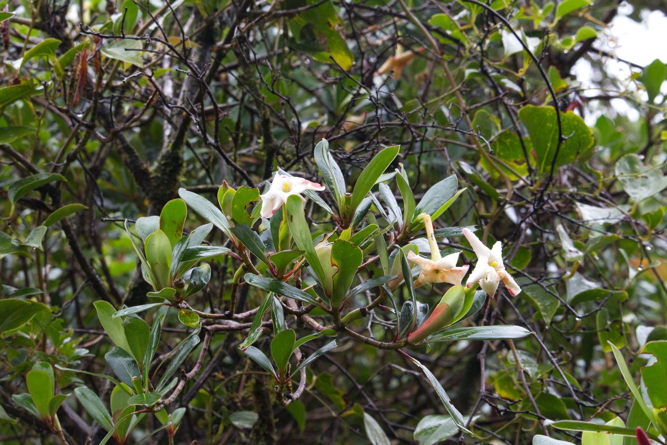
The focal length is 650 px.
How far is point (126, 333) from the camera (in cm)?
55.4
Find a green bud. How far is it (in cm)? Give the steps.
Pixel: (441, 314)
Endpoints: (411, 343), (464, 291)
Apparent span = √((464 − 411)² + (343 − 291)²) = 74 px
Actual span ≈ 5.3 cm
Depth = focal length × actual span / apparent span = 650 × 5.3 / 74 = 46.6 cm
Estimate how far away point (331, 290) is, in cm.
49.1
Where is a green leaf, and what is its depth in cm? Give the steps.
Pixel: (595, 427)
Endpoints: (552, 423), (655, 437)
Apparent span = √((655 − 552)² + (437 − 423)²) = 104 px
Actual span ≈ 6.7 cm
Depth = focal length × actual span / apparent span = 650 × 6.7 / 104 = 41.9 cm
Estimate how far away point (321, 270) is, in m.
0.48
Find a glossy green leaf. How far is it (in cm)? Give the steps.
Pixel: (481, 333)
Endpoints: (426, 340), (529, 331)
Apparent span = √((529 − 426)² + (340 − 331)²) = 103 px
Actual span ≈ 7.5 cm
Depth = focal length × actual span / apparent span = 650 × 7.5 / 103 = 47.3 cm
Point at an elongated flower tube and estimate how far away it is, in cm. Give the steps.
Pixel: (437, 262)
Endpoints: (423, 216), (449, 283)
Apparent span = √((449 − 423)² + (283 − 216)²) = 72 px
Actual span ≈ 5.3 cm
Depth = focal length × actual span / apparent span = 650 × 5.3 / 72 = 47.8 cm
